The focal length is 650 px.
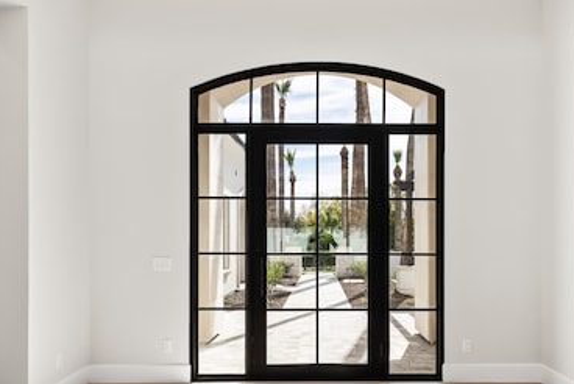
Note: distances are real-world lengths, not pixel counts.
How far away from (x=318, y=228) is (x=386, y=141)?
3.04 feet

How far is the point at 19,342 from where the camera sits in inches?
166

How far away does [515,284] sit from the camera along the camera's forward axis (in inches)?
205

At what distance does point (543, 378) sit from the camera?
5.07m

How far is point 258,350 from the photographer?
17.5 feet

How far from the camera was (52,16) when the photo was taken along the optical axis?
4.75 meters

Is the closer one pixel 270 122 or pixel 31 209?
pixel 31 209

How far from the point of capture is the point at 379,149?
5.42 meters

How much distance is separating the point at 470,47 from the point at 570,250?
6.08 feet

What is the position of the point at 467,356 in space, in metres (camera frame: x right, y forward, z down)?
(1.49, 5.20, 1.36)

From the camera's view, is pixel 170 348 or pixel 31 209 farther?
pixel 170 348

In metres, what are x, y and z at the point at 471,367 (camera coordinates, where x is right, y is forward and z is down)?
(1.52, 5.17, 1.44)

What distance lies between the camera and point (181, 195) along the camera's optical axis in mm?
5370

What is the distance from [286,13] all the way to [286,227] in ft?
5.80

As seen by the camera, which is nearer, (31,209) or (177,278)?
(31,209)

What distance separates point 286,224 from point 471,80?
194 cm

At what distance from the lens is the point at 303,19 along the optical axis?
544 cm

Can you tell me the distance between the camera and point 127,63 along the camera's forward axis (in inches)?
215

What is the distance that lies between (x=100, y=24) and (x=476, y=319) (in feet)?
12.9

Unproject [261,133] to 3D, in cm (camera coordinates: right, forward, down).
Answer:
(-21, 547, -48)

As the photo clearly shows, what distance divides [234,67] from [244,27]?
341 mm
